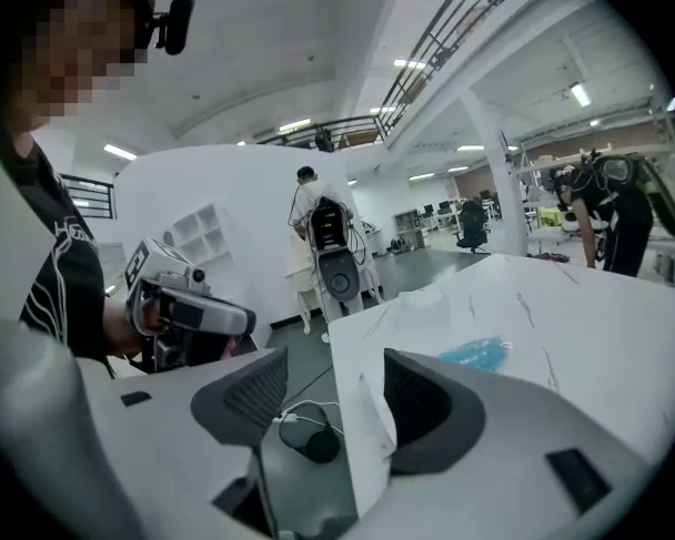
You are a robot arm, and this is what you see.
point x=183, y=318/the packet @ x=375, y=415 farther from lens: packet @ x=375, y=415
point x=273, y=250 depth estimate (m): 2.07
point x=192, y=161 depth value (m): 1.63
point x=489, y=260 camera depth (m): 0.50
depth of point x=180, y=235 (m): 1.68
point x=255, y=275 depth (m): 2.06
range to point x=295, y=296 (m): 1.79
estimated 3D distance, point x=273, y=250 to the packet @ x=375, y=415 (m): 2.13
